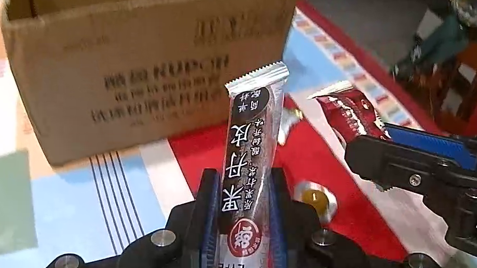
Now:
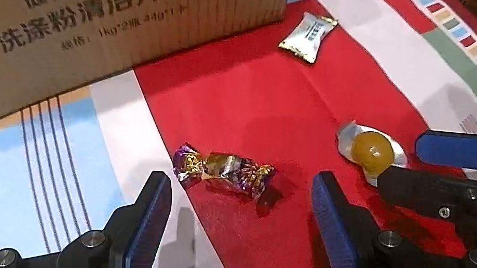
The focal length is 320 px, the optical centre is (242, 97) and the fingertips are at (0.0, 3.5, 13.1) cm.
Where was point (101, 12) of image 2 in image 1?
[157, 107]
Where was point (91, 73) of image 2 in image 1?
[140, 139]
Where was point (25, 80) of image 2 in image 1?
[99, 140]
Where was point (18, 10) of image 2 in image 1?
[110, 101]
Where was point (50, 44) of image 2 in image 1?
[123, 122]
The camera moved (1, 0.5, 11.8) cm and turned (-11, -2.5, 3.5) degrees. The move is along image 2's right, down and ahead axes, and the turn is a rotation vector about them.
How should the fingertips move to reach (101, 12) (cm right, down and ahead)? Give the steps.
Same point in image 1: (157, 107)
Lens distortion: too large to triangulate
Estimated depth: about 14.6 cm
Right of the camera: about -7.1 cm
Down from the camera: about -4.3 cm
From the fingertips = (right, down, depth) - fingertips = (-7.1, -4.3, 14.6) - (0.0, 3.5, 13.1) = (-7.1, -7.8, 1.5) cm
Is that point where the fingertips would close? no
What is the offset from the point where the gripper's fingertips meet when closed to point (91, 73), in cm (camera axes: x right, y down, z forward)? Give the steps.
Same point in image 1: (140, 139)
Lens distortion: too large to triangulate
Estimated depth: about 17.4 cm
Right of the camera: about -8.9 cm
Down from the camera: about -1.4 cm
From the fingertips = (right, down, depth) - fingertips = (-8.9, -1.4, 17.4) - (0.0, 3.5, 13.1) = (-8.9, -4.9, 4.3) cm
Is that point where the fingertips would close? no
